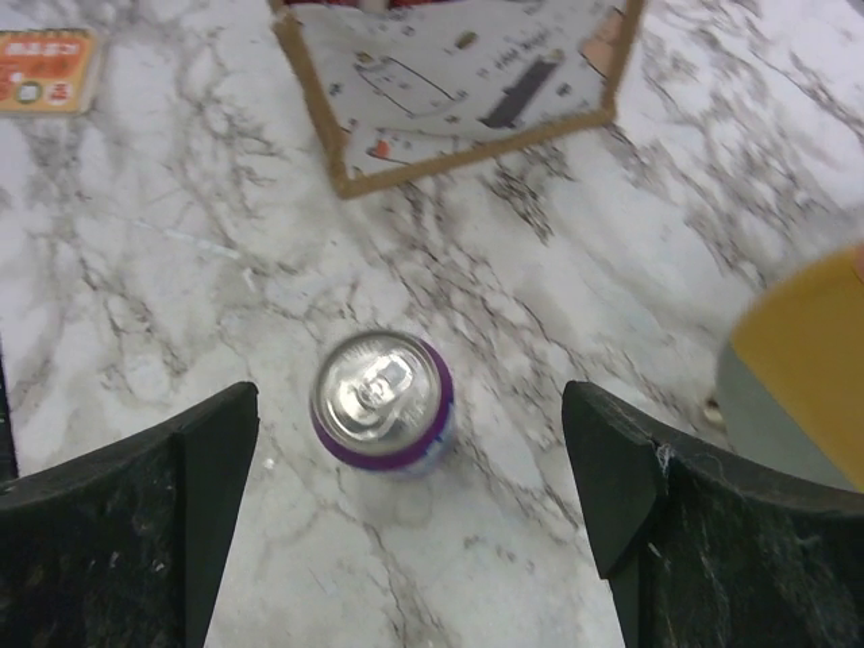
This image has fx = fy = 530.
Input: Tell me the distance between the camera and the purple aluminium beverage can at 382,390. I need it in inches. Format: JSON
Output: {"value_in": 8.9}
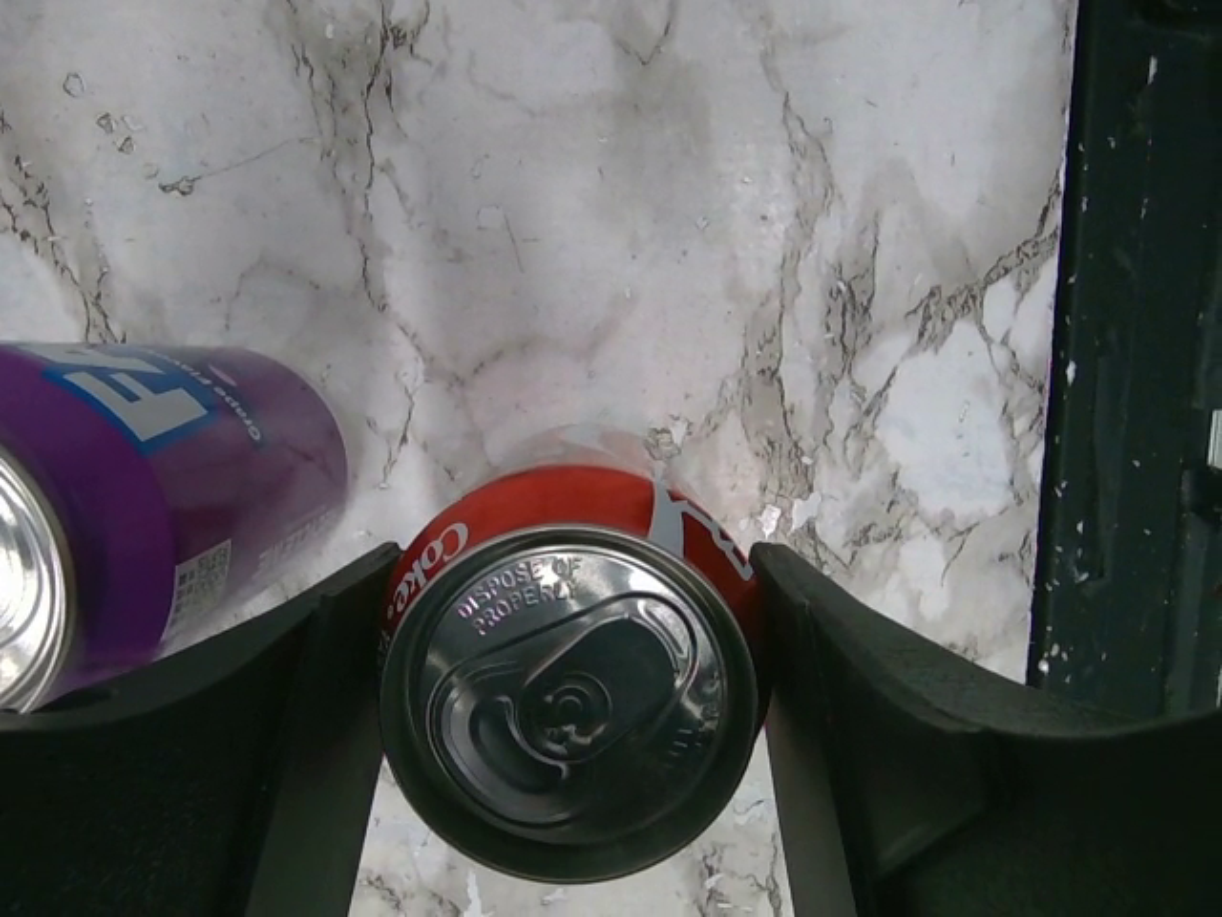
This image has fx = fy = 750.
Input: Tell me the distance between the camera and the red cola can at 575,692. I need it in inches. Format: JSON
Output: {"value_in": 4.1}
